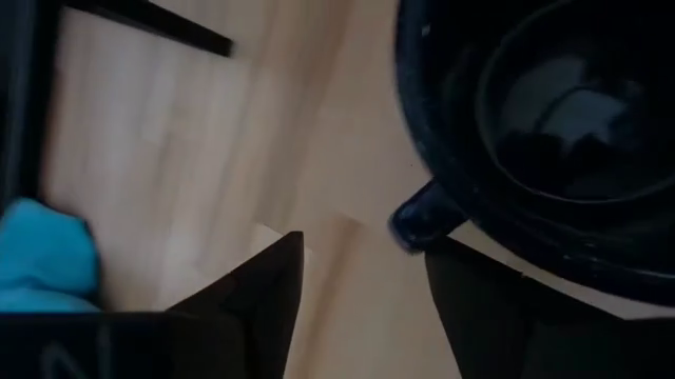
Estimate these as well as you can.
How should the jaws travel relative to themselves to get to the handle at 427,217? Report lengths in millimetres. right: 15mm, up: 15mm and back: 6mm
